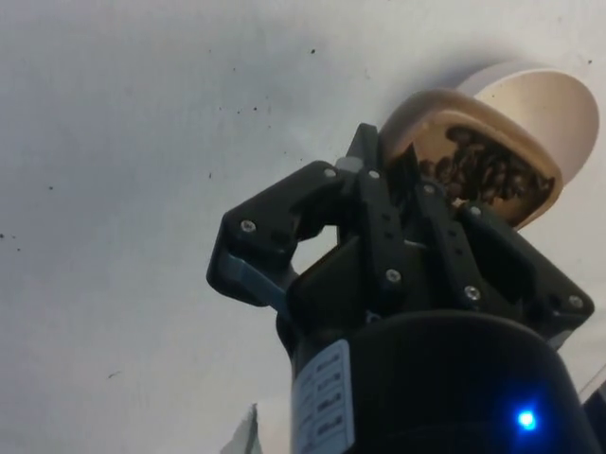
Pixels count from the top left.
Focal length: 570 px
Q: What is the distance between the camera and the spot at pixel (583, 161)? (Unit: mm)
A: 432 millimetres
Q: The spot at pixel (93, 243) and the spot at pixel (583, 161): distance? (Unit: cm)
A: 38.4 centimetres
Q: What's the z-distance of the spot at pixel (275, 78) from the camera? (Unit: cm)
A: 40.1 centimetres
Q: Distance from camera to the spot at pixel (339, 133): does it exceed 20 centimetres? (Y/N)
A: Y
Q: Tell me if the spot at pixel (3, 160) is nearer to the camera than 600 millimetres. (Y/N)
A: Y
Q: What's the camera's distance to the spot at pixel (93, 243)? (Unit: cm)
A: 46.6 centimetres
